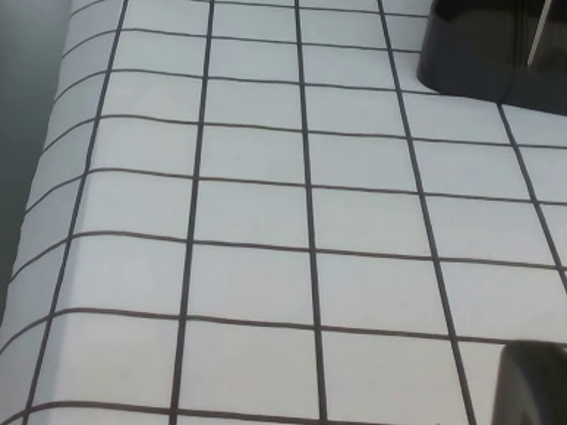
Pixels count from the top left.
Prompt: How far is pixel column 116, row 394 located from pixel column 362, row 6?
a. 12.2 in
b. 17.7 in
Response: a. 12.2 in

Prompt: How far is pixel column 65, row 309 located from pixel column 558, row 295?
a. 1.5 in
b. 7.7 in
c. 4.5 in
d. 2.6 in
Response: b. 7.7 in

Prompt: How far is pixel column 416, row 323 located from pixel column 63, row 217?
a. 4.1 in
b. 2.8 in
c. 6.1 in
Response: c. 6.1 in

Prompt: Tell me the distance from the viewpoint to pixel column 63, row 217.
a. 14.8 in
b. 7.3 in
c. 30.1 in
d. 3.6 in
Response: a. 14.8 in

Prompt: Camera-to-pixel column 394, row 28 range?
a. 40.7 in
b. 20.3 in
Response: b. 20.3 in

